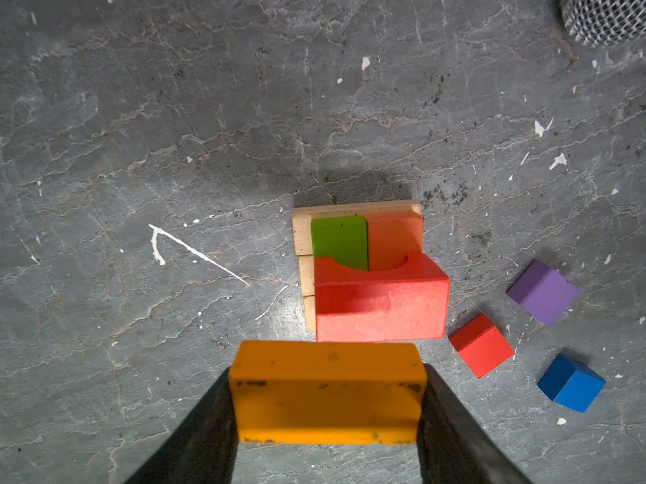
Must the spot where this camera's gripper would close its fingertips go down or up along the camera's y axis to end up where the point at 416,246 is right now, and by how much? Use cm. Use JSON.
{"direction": "up", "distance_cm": 4.5}

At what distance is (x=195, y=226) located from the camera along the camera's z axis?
6.67 inches

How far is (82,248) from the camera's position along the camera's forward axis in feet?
0.565

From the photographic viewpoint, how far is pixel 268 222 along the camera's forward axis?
0.557 ft

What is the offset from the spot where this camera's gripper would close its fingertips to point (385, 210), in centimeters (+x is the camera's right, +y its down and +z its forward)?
(3.4, -6.3, 5.7)

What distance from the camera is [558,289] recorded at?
0.568 ft

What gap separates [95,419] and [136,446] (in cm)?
3.6

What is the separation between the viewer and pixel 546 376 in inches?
8.25

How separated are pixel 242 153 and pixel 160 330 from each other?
0.415ft

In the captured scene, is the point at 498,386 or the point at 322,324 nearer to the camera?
the point at 322,324

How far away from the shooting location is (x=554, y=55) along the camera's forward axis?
0.478 feet

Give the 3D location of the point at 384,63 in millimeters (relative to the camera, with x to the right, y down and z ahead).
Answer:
(34, -92, 145)

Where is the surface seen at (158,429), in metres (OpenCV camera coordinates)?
(-0.125, 0.133, 0.216)

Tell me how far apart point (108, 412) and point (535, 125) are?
1.127 feet

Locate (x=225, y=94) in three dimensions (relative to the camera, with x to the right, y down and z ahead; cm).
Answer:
(-5.4, -7.6, 14.8)

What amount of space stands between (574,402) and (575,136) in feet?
0.589

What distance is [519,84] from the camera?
150 mm

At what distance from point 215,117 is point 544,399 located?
0.309m

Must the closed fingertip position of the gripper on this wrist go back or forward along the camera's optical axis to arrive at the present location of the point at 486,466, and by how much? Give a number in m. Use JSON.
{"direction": "back", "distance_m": 0.035}

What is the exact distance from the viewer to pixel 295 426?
0.281ft

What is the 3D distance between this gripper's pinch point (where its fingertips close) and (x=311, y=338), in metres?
0.101

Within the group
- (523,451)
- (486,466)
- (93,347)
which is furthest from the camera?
(523,451)

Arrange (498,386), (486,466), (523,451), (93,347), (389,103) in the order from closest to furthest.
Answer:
(486,466) → (389,103) → (93,347) → (498,386) → (523,451)

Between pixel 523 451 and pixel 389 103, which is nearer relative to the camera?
pixel 389 103

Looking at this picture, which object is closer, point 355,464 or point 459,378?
point 459,378

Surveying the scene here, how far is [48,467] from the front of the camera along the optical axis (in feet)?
0.734

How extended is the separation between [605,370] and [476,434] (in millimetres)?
240
